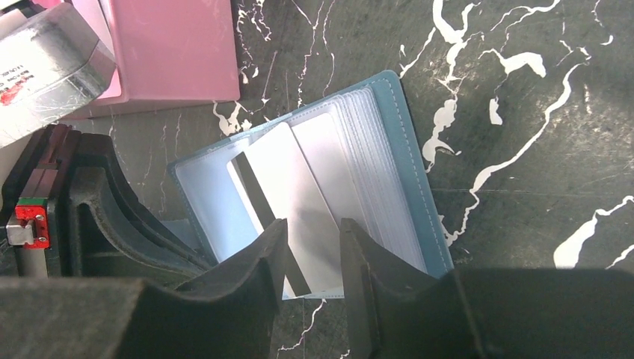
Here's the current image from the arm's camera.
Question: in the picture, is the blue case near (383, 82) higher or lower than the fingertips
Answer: The blue case near (383, 82) is higher in the picture.

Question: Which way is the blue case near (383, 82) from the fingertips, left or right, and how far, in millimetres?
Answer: Looks like 32 mm right.

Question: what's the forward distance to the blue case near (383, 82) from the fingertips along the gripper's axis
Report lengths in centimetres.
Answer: About 4.7 cm, forward only.

